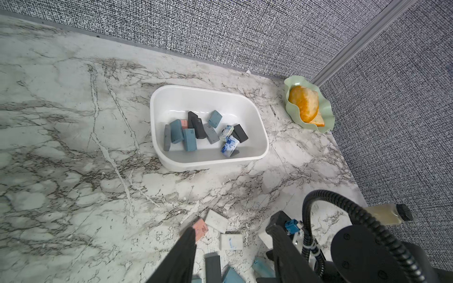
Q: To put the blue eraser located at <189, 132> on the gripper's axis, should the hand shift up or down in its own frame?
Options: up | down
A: down
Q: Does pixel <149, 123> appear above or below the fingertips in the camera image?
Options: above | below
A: above
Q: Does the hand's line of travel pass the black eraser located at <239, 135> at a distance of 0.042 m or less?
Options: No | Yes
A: No
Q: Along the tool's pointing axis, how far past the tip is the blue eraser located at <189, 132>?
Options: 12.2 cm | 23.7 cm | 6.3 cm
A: 23.7 cm
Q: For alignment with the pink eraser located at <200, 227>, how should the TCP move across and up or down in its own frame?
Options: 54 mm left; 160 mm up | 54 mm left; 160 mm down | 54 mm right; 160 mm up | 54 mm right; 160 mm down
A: 54 mm left; 160 mm down
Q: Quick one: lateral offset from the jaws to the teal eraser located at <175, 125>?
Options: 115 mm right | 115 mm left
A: 115 mm left
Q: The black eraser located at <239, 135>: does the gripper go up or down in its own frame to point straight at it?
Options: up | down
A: down
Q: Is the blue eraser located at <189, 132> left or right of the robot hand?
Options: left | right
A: left
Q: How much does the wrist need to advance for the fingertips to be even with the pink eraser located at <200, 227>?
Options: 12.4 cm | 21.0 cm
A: 12.4 cm
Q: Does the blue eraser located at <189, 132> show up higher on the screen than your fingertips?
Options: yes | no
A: yes
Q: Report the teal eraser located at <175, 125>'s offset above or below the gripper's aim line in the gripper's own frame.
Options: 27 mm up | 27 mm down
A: 27 mm down
